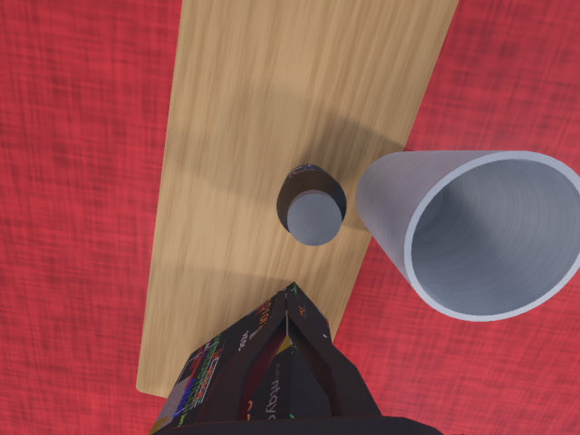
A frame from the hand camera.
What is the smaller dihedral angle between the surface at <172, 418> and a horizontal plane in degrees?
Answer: 90°
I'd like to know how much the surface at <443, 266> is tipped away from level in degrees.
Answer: 89°
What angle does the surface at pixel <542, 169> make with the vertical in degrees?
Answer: 1°
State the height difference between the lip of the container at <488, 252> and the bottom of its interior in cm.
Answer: 11.9 cm
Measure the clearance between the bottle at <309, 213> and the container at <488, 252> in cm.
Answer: 2.0 cm
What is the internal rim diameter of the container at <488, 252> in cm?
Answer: 8.0 cm
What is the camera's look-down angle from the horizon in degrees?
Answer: 74°
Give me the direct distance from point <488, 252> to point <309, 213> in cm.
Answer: 12.9 cm
